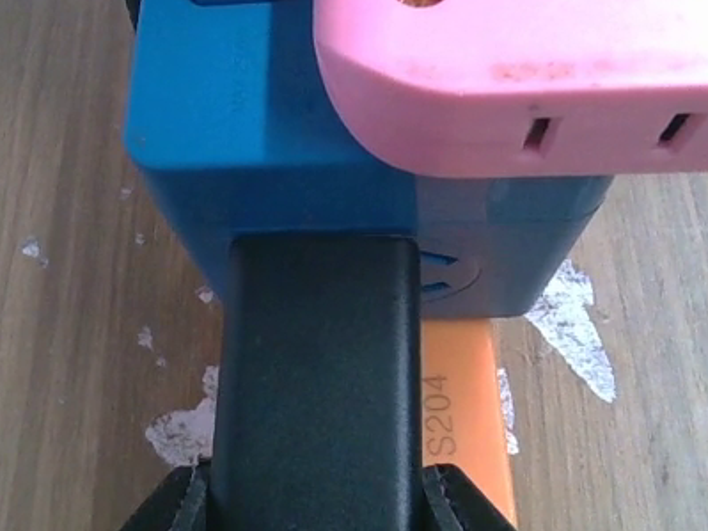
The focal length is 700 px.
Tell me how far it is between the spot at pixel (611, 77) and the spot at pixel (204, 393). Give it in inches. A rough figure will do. 5
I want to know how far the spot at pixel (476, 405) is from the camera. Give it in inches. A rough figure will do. 5
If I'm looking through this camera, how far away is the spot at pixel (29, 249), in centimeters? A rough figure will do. 18
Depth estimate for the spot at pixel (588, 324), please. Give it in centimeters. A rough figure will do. 16
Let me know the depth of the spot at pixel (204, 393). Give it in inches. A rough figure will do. 6
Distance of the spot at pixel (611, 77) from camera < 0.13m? yes
